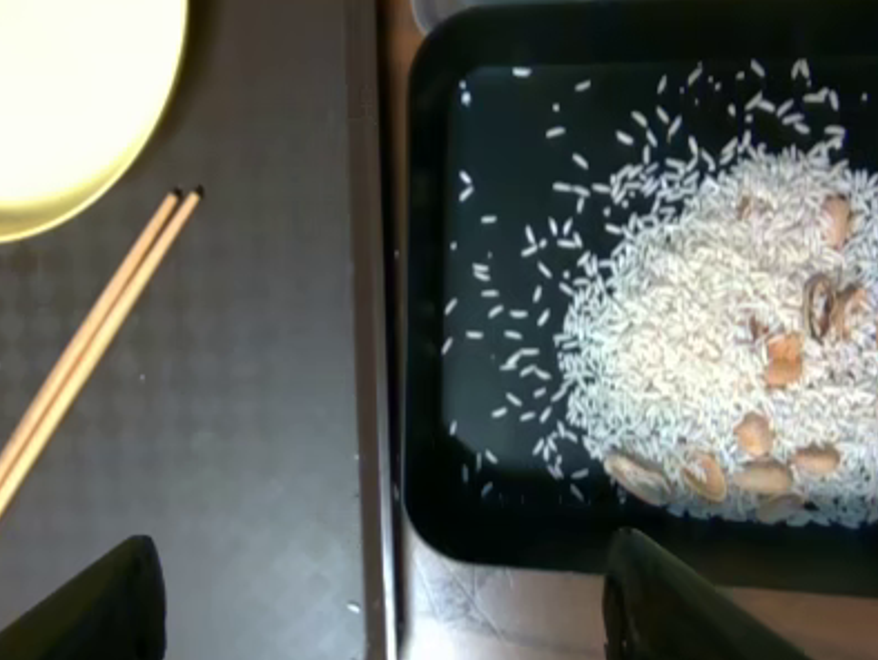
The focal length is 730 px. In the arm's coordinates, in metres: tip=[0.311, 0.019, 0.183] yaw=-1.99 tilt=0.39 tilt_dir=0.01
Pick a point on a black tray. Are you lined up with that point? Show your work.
Black tray: pixel (506, 516)
Going straight down, the gripper lands at: (454, 383)
Error right in the picture ≈ 0.022 m
Error up in the picture ≈ -0.052 m
Picture right, in the arm's axes = (cos(yaw), sin(yaw)) = (cos(-1.99), sin(-1.99)) = (-0.407, -0.913)
Picture up, in the arm's axes = (-sin(yaw), cos(yaw)) = (0.913, -0.407)
Move = error right · picture right + error up · picture up = 0.022 · (-0.407, -0.913) + (-0.052) · (0.913, -0.407) = (-0.056, 0.001) m
Goal = tip + move = (0.311, 0.019) + (-0.056, 0.001) = (0.255, 0.020) m
Length of the move = √((-0.056)² + 0.001²) = 0.056 m
Lined up (within 0.02 m)? 0.056 ≥ 0.02, so no
